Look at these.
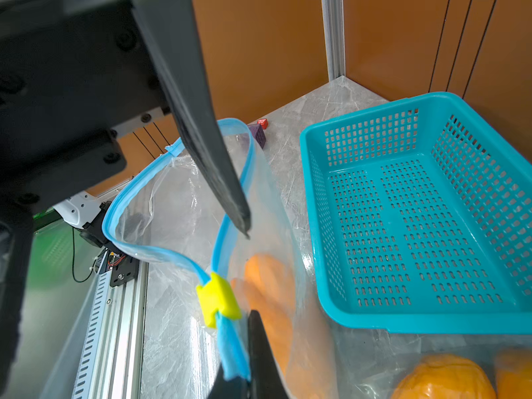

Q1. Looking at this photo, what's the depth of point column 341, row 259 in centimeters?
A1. 39.0 centimetres

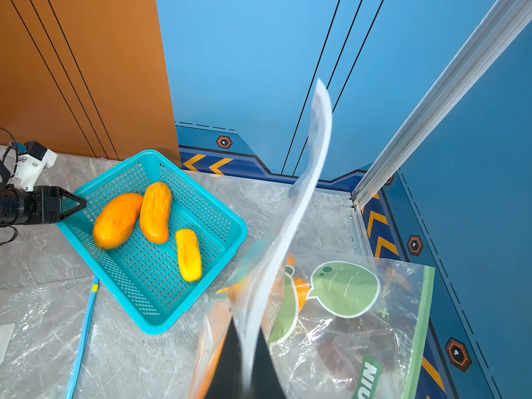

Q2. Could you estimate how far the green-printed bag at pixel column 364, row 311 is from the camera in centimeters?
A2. 36.1 centimetres

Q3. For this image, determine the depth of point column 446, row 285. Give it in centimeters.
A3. 47.5 centimetres

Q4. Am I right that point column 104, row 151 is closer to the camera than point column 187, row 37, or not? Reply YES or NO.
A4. NO

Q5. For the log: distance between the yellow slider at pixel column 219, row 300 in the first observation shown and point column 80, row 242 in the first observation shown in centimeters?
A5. 78.4 centimetres

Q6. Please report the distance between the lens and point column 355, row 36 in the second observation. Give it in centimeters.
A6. 43.7 centimetres

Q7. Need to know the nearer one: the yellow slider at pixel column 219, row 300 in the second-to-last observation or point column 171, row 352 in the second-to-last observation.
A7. The yellow slider at pixel column 219, row 300 in the second-to-last observation

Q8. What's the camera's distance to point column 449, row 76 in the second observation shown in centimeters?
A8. 48.2 centimetres

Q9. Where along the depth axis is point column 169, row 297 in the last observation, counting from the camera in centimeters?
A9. 47.5 centimetres

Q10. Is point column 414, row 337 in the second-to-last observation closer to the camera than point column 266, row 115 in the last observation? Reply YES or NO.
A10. YES

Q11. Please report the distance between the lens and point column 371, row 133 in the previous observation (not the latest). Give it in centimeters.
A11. 46.0 centimetres

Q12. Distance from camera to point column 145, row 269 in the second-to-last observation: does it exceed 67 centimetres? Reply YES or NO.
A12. NO

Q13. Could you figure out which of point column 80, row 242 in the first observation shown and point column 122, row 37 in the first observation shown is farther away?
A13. Point column 80, row 242 in the first observation shown

